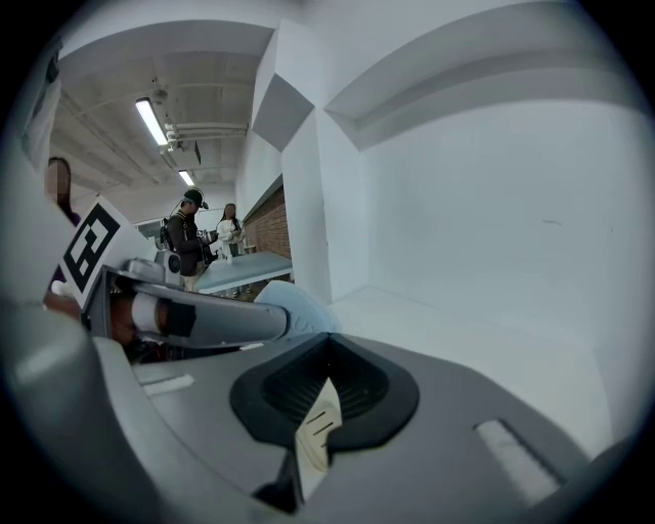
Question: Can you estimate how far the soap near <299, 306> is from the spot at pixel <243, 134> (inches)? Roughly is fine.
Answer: About 132 in

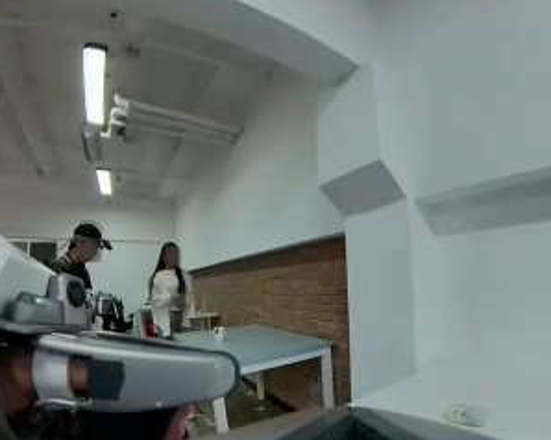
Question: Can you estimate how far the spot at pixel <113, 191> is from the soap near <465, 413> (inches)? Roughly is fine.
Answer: About 252 in

